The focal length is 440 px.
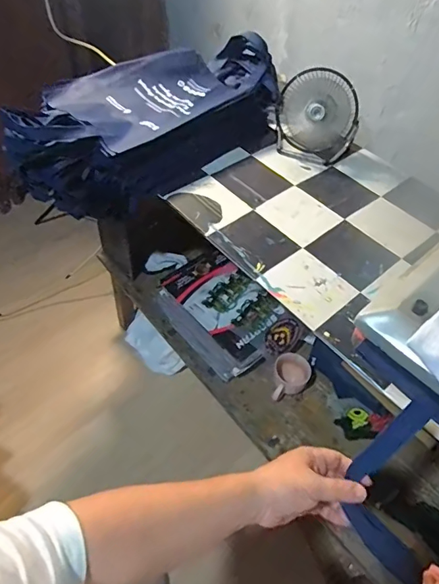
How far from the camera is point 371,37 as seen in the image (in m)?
1.019

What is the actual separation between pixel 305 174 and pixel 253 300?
1.270 feet

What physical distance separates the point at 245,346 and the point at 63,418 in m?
0.690

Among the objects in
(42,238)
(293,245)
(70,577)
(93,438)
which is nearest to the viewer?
(70,577)

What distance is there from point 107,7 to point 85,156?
949 mm

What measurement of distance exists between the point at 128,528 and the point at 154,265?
1.057m

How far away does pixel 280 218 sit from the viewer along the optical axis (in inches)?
35.15

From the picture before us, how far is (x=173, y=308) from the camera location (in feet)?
3.981

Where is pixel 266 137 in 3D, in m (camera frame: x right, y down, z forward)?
(0.126, -0.412, 1.151)

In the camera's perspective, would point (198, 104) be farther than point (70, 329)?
No

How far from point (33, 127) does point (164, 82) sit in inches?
16.93

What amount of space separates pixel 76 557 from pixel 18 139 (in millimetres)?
733

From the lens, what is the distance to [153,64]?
43.51 inches

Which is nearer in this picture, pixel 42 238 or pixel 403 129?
pixel 403 129

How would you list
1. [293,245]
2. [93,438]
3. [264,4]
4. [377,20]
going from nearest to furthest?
[293,245] → [377,20] → [264,4] → [93,438]

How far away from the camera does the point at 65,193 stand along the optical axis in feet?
3.145

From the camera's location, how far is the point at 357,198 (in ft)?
3.123

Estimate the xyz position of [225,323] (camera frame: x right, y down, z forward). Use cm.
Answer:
(1.6, 8.1, 117.1)

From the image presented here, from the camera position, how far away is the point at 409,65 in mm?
995

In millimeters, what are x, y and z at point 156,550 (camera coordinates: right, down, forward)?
(-54, 222, 393)

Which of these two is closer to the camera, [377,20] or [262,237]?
[262,237]

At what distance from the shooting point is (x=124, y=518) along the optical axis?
1.257ft

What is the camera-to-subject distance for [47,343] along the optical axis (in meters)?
1.652
